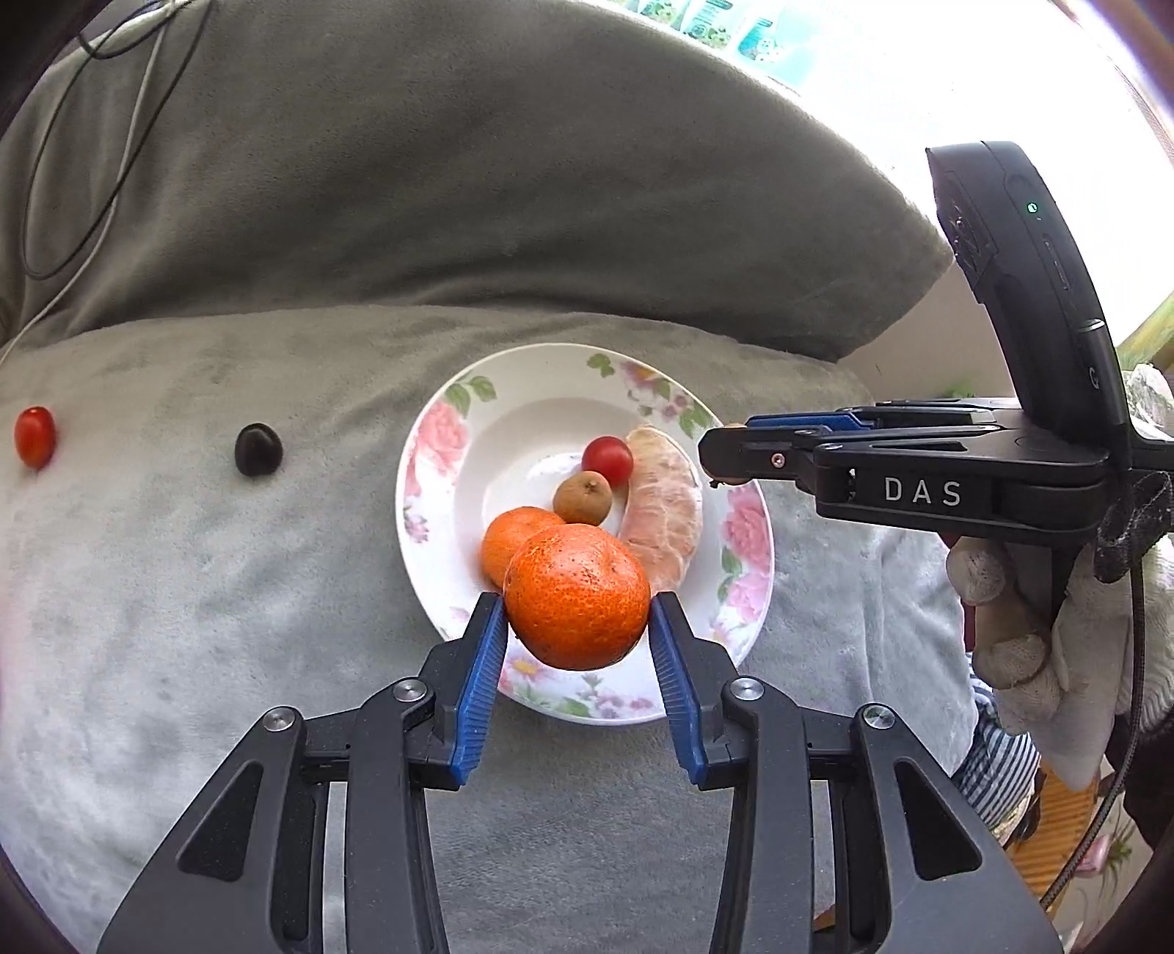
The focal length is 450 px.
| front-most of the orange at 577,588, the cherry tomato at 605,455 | the orange |
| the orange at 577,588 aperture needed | 39 mm |
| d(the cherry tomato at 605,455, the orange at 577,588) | 115 mm |
